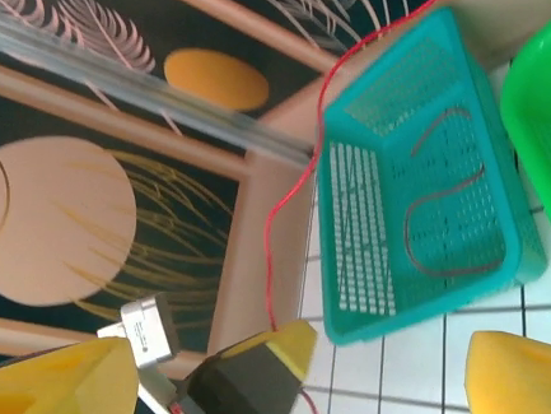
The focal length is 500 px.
Quick check: how far is point (443, 364) from point (480, 252)?
[A] 13.1 cm
[B] 6.9 cm
[A]
how far away is point (99, 122) from the camera in this shot
[A] 54.0 cm
[B] 81.7 cm
[B]
Figure out the depth difference between point (344, 74) and the closer point (480, 252)
[A] 18.9 cm
[B] 53.1 cm
[C] 37.6 cm
[D] 26.7 cm
[A]
